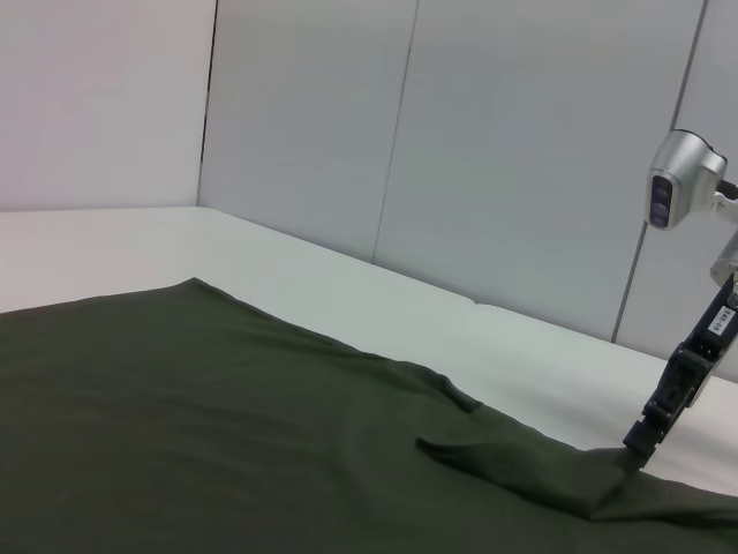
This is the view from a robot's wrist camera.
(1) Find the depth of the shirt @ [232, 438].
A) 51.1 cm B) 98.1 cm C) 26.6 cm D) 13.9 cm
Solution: A
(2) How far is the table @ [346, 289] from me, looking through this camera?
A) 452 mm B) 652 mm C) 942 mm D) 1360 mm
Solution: C
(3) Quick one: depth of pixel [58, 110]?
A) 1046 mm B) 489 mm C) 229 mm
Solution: A
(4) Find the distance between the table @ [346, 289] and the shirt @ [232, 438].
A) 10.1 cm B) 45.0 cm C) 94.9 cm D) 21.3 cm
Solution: B
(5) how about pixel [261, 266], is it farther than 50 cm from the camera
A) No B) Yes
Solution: B
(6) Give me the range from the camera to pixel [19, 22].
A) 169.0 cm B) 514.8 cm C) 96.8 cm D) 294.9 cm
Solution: C
